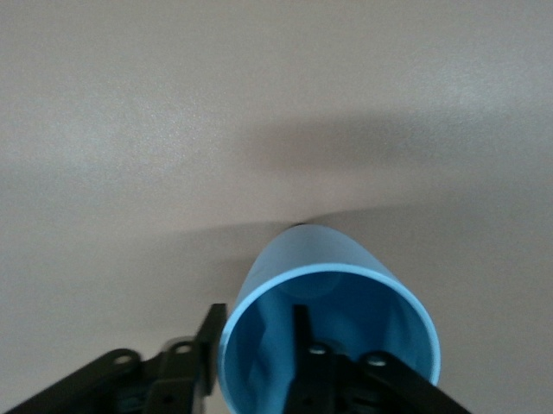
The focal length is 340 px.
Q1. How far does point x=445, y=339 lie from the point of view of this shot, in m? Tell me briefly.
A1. Point x=445, y=339 is at a depth of 0.227 metres.

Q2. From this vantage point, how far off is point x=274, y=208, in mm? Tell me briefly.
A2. Point x=274, y=208 appears at a camera distance of 206 millimetres.

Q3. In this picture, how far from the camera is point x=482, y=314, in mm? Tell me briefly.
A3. The depth of point x=482, y=314 is 224 millimetres.

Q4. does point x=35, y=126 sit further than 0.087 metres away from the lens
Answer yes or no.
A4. yes

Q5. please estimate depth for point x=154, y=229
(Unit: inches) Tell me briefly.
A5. The estimated depth of point x=154, y=229 from the camera is 8.1 inches.

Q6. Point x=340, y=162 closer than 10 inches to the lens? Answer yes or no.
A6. yes

